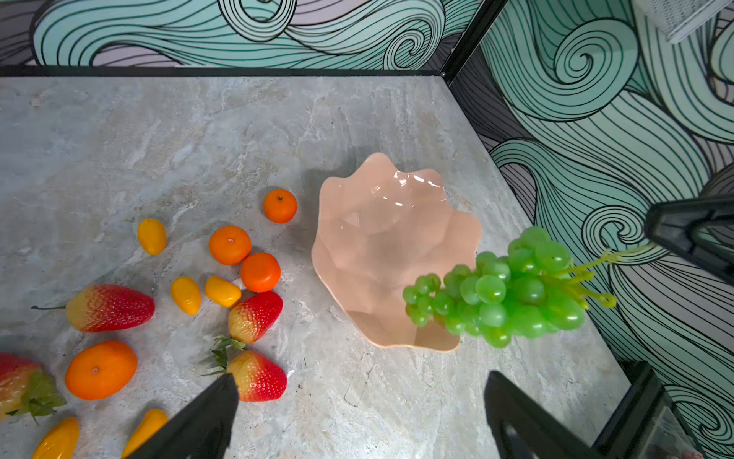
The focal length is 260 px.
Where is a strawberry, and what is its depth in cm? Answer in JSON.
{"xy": [258, 375], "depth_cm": 25.1}
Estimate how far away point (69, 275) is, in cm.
25.2
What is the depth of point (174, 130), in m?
0.344
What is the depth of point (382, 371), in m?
0.319
